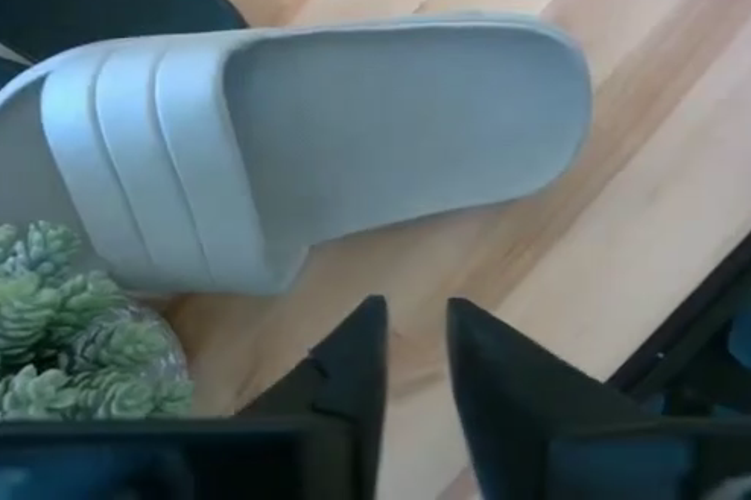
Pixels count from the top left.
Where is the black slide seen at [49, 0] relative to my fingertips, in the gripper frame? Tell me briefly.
You'd move 15.5 centimetres left, 7.8 centimetres up and 14.3 centimetres forward.
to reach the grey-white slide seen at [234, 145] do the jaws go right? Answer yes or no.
no
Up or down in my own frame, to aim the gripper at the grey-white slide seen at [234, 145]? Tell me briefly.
Shift up.
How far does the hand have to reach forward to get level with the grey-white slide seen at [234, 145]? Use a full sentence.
The remaining forward travel before the fingers are even with the grey-white slide seen at [234, 145] is 6.6 centimetres.
